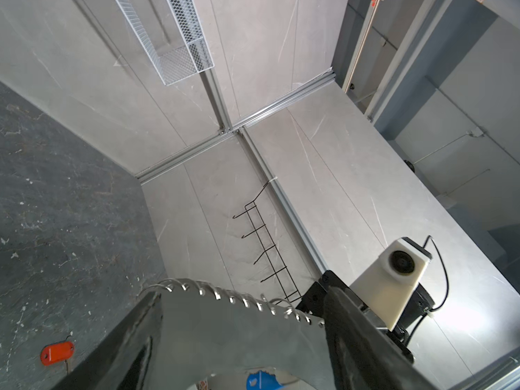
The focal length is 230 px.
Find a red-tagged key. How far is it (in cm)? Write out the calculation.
Location: (57, 352)
Opposite edges: (41, 352), (70, 357)
Apparent span = √((70 - 41)² + (357 - 352)²) = 29 px
Real span ≈ 4.1 cm
Distance from the camera = focal length · real span / apparent span = 230 · 4.1 / 29 = 32.5 cm
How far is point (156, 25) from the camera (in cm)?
56.8
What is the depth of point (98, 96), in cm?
63.3
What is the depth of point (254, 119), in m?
1.03
